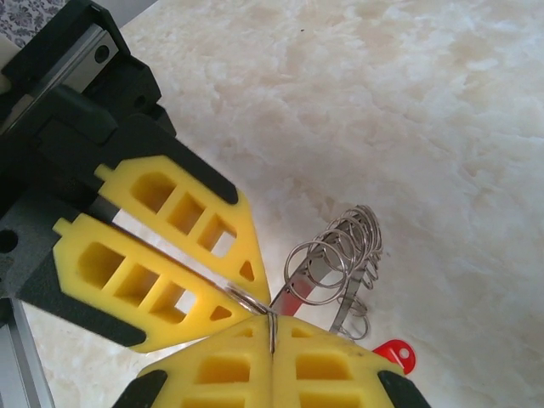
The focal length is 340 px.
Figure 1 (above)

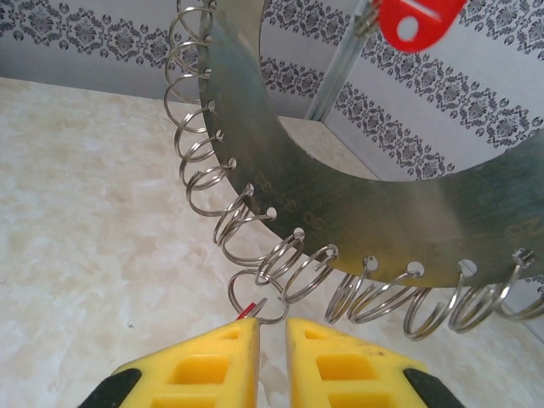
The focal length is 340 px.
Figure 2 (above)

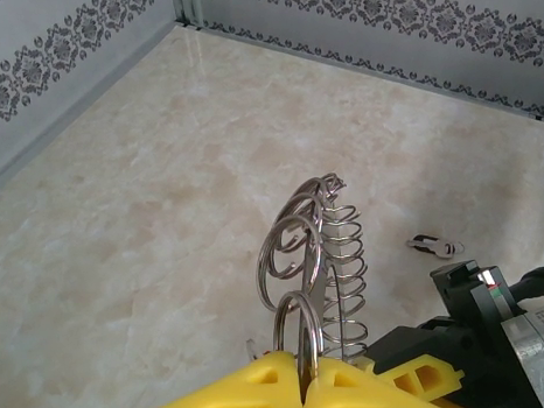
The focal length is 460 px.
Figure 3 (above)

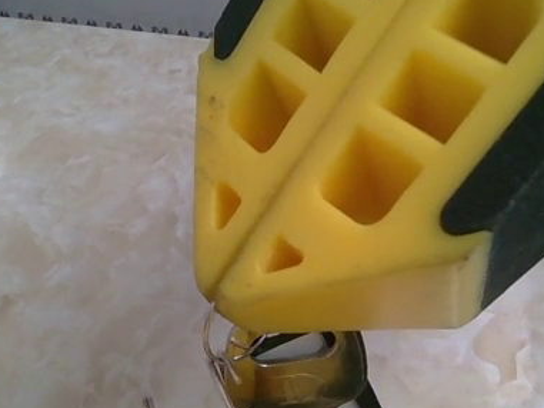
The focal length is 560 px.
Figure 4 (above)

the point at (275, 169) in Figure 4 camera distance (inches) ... 3.0
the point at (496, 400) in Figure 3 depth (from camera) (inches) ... 7.6
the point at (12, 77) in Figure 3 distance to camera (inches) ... 24.8
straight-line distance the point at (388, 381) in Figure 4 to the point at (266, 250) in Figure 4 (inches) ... 9.5
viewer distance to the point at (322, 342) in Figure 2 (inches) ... 2.9
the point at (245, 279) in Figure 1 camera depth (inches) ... 4.1
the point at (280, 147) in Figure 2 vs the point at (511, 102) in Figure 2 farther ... point at (511, 102) in Figure 2
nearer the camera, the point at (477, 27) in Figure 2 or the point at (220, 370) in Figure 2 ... point at (220, 370) in Figure 2
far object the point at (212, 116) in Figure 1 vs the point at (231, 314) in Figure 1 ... point at (212, 116) in Figure 1
